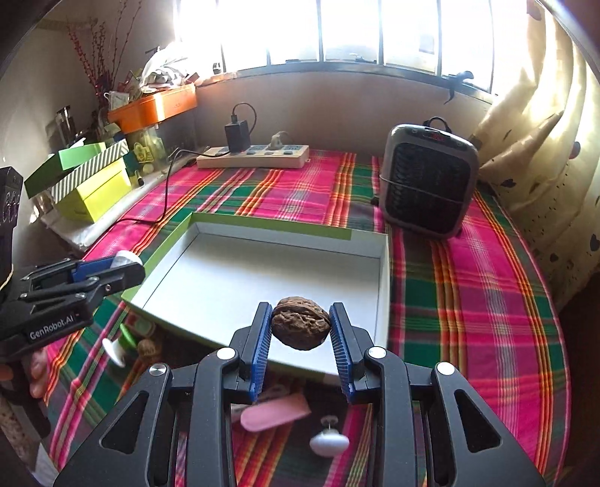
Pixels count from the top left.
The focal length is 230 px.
Operator: Distance of the walnut at column 300, row 323 from the lens?
A. 103 mm
B. 149 mm
Robot: A
Operator: Distance of pixel column 450, row 345 from the lens?
A. 115 mm
B. 58 mm
C. 81 mm
D. 163 mm
Robot: D
Operator: Distance of pixel column 248, row 371 from the lens?
A. 68 mm
B. 34 mm
C. 135 mm
D. 17 mm
Robot: A
